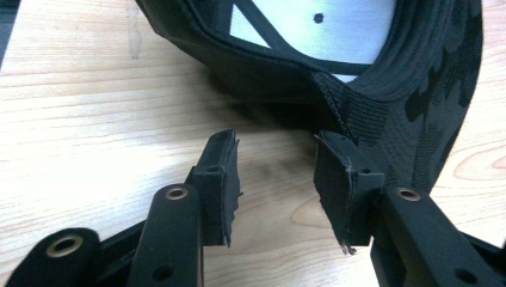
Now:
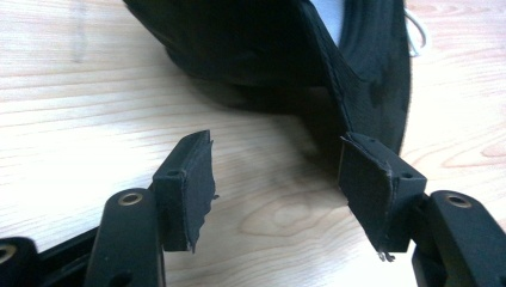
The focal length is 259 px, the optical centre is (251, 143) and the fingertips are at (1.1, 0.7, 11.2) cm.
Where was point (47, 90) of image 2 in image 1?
[109, 84]
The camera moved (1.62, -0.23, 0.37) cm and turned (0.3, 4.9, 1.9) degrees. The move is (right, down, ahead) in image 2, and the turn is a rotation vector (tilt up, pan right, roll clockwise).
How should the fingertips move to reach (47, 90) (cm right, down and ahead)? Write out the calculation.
In image 1: (109, 84)
Lens distortion: small
Without the rotation = (109, 84) rotated by (-0.3, -4.9, -1.9) degrees = (77, 88)
Shift in x = 77 − 47 = 30 px
Pixels from centre = 77 − 251 = -174 px
Depth = (focal length × move right − pixels from centre × move ahead) ÷ shift = (259 × 1.62 − (-174) × 0.37) ÷ 30 = (419.58 − (-64.38)) ÷ 30 = 483.96 ÷ 30 = 16.1 cm
Right of the camera ≈ -12.9 cm
Down from the camera ≈ -3.3 cm
Offset = (right, down, depth) − fingertips = (-12.9, -3.3, 16.1) − (1.1, 0.7, 11.2) = (-14.0, -4.0, 4.9) cm
Between the fingers? no
